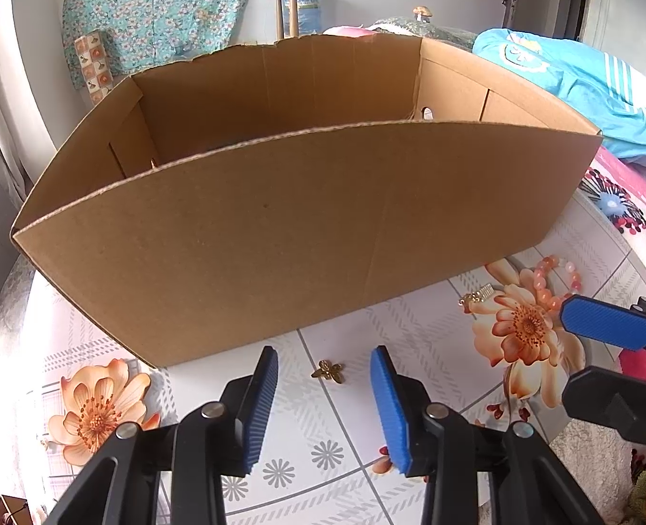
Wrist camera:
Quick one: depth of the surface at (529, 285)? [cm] Roughly 17.3 centimetres.
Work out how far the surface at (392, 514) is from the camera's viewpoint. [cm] 9.5 centimetres.
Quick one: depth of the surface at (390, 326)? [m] Approximately 0.157 metres.
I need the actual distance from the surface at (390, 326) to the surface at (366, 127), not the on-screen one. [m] 0.114 metres
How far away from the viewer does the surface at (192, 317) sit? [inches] I'd estimate 4.4 inches.
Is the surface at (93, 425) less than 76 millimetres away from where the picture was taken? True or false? False
